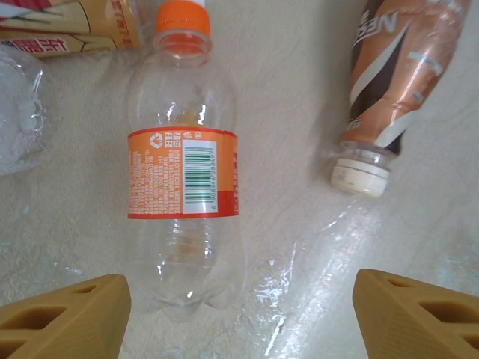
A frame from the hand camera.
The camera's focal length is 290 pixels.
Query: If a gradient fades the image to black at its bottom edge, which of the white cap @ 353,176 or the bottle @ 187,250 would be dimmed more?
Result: the bottle
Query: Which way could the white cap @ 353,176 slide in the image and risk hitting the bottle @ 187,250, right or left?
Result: left
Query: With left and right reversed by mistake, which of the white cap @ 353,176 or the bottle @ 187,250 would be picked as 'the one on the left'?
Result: the white cap
